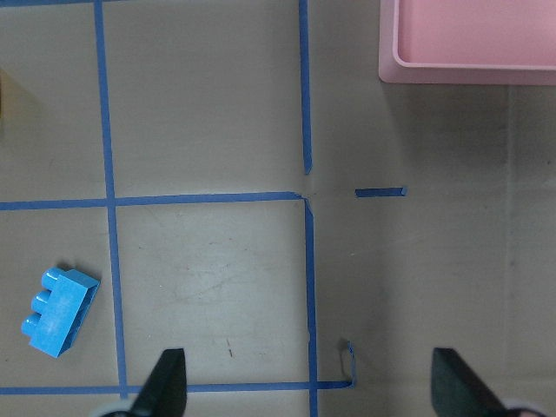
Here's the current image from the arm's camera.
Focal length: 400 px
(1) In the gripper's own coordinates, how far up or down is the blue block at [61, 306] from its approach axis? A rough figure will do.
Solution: down 4 inches
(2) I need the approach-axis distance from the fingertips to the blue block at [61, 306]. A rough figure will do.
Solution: ~12 inches
